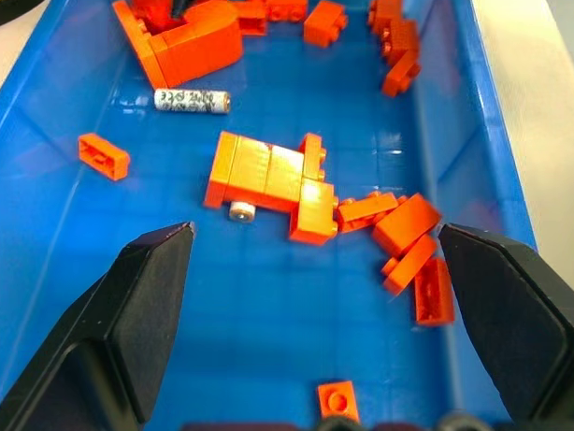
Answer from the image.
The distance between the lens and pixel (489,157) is 152mm.
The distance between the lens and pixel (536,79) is 255mm.
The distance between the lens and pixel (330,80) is 245mm.
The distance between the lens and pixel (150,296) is 72mm.
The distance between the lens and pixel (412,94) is 237mm.
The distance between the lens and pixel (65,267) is 186mm.
